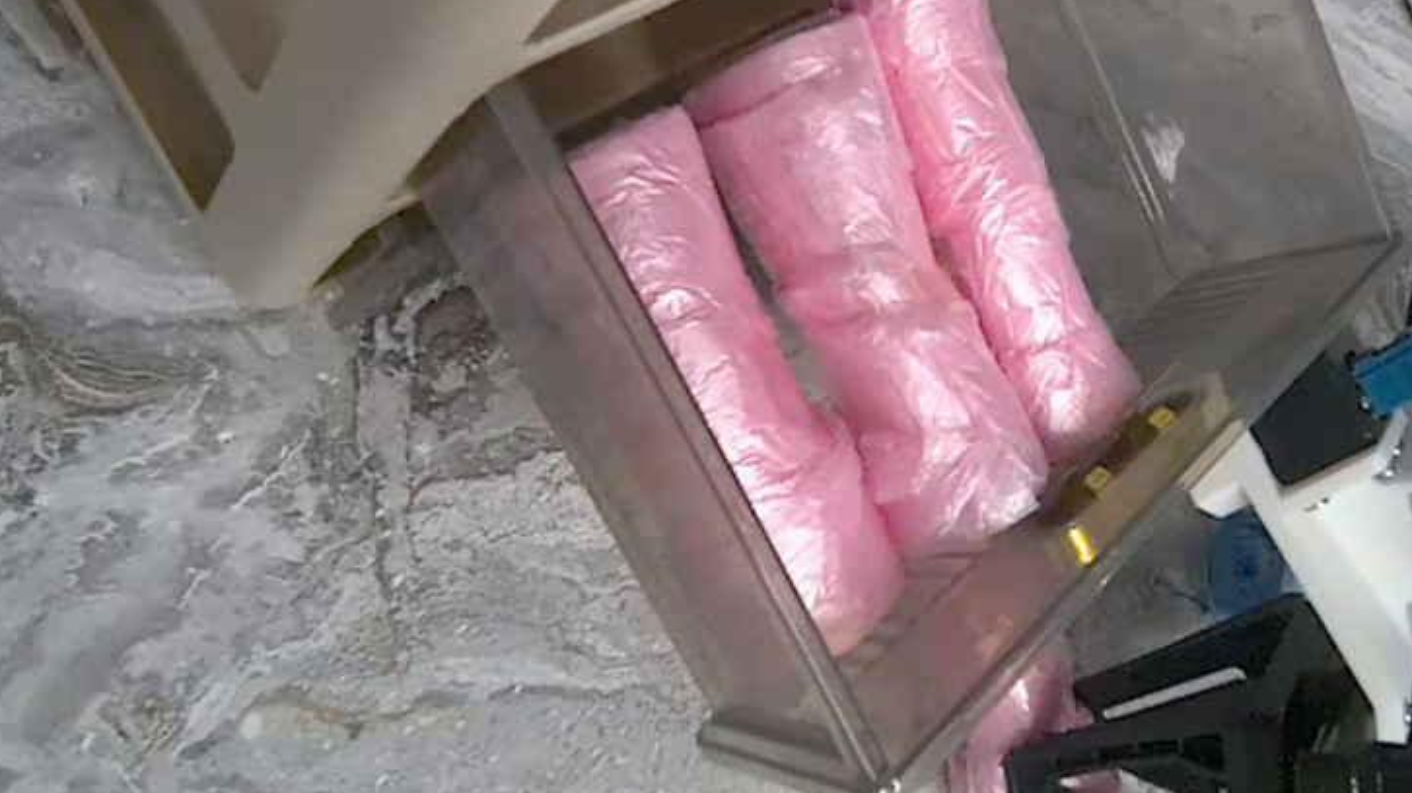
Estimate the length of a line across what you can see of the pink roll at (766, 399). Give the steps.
True size ≈ 9.9 cm
Edges: (622, 128), (880, 614)
Size in the image = √((880 − 622)² + (614 − 128)²) = 550 px
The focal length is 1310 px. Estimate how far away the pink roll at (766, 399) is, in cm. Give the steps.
Distance from the camera = focal length × true size / size in the image = 1310 × 9.9 / 550 = 23.6 cm
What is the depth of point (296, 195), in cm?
22.7
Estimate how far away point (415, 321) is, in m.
0.318
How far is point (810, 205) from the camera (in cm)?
27.4
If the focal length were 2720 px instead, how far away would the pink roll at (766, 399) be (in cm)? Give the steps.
Distance from the camera = focal length × true size / size in the image = 2720 × 9.9 / 550 = 49.0 cm
